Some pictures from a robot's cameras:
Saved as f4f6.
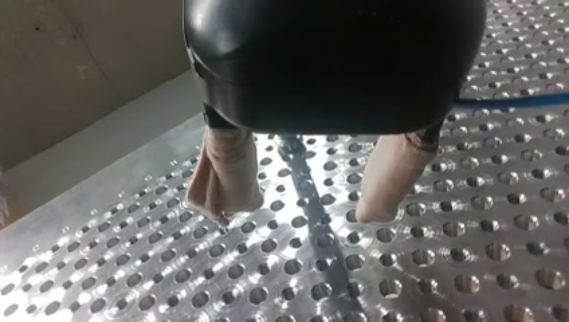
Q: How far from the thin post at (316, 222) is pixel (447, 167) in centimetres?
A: 7.2 cm.
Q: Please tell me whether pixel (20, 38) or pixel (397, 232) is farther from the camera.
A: Pixel (20, 38).
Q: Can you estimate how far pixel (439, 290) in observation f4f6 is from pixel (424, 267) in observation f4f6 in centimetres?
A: 1.2 cm.
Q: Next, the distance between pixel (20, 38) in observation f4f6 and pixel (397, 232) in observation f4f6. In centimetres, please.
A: 230.4 cm.
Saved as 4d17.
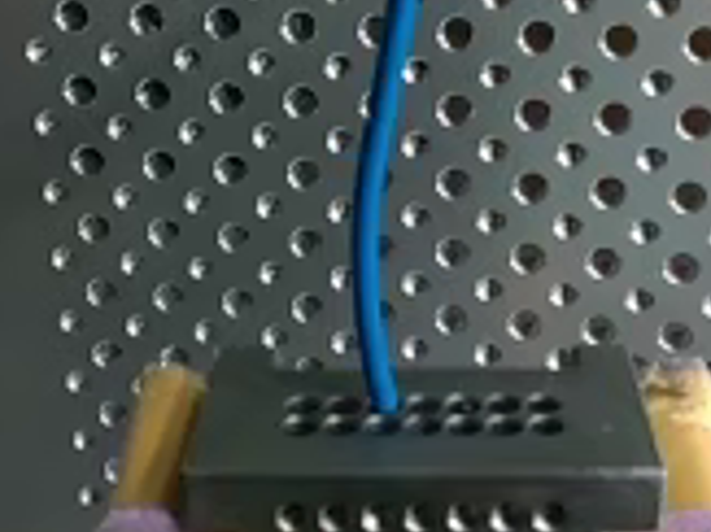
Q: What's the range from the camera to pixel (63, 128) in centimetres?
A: 35.1 cm.
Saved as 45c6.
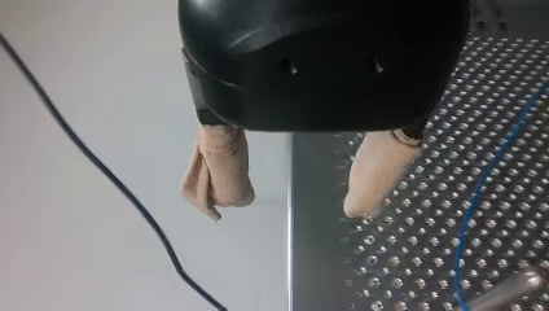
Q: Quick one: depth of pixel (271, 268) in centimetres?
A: 35.5 cm.
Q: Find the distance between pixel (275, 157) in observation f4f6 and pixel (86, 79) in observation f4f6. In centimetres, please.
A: 226.5 cm.
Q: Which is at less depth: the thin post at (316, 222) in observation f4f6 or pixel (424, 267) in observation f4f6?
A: Pixel (424, 267) in observation f4f6.
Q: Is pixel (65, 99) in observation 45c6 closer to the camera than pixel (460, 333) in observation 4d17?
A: Nope.
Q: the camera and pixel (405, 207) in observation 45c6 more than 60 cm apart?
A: Nope.
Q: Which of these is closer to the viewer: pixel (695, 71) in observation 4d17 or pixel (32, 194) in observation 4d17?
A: Pixel (695, 71) in observation 4d17.
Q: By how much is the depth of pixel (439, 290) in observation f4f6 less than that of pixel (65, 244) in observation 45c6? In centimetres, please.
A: 21.2 cm.
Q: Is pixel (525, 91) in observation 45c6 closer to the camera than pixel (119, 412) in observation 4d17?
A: Nope.
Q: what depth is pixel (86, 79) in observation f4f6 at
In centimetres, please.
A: 219.0 cm.
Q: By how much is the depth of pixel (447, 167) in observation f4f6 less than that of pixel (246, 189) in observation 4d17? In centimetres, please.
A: 14.5 cm.
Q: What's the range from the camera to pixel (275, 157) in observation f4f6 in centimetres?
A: 25.8 cm.
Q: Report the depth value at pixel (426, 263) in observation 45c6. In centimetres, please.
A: 35.8 cm.
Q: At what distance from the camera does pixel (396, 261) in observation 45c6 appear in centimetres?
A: 35.8 cm.
